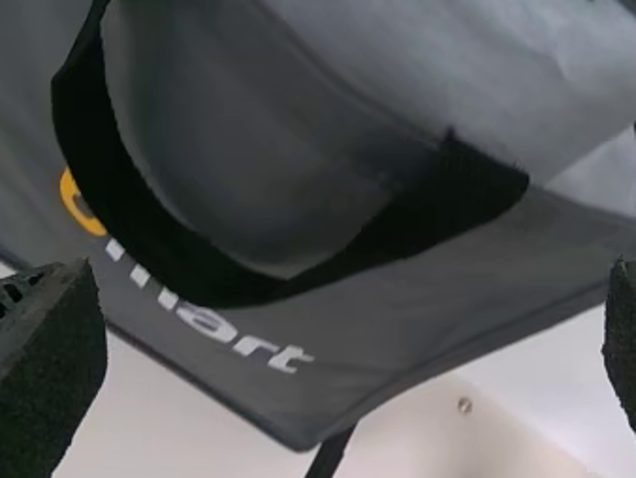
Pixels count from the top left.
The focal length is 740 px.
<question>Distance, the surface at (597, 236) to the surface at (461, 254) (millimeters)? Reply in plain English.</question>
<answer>The real-world distance between the surface at (597, 236) and the surface at (461, 254) is approximately 50 mm.</answer>
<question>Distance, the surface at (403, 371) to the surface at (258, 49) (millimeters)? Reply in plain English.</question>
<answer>The real-world distance between the surface at (403, 371) and the surface at (258, 49) is approximately 211 mm.</answer>
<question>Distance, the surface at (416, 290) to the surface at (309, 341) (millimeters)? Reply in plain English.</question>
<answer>The real-world distance between the surface at (416, 290) and the surface at (309, 341) is approximately 81 mm.</answer>
